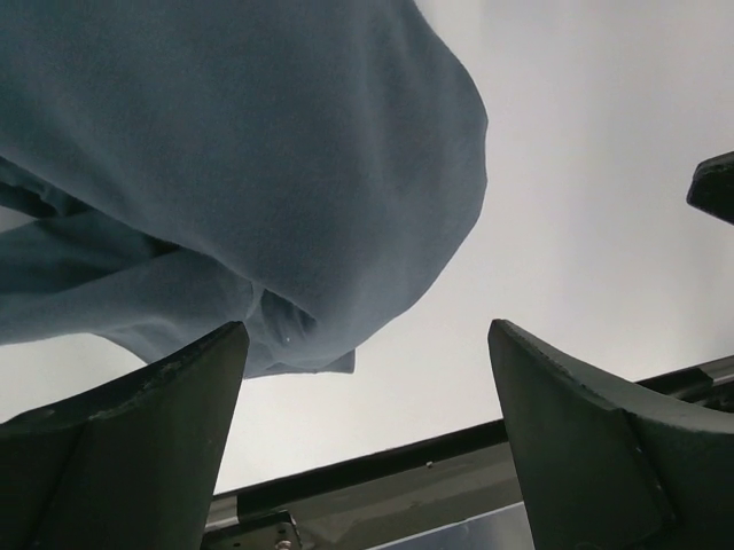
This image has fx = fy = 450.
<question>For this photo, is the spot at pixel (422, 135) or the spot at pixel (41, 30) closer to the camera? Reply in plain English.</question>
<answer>Between the spot at pixel (422, 135) and the spot at pixel (41, 30), the one that comes first in depth is the spot at pixel (41, 30).</answer>
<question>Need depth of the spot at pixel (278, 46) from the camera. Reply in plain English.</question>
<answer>The depth of the spot at pixel (278, 46) is 134 mm.</answer>
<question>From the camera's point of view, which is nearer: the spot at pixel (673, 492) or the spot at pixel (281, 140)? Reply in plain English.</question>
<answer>Of the spot at pixel (673, 492) and the spot at pixel (281, 140), nearest the camera position is the spot at pixel (673, 492).</answer>
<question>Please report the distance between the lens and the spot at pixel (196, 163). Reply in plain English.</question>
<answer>From where the picture was taken, the spot at pixel (196, 163) is about 133 mm away.</answer>
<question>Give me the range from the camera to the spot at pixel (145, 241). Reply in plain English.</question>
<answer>The range from the camera to the spot at pixel (145, 241) is 165 mm.</answer>
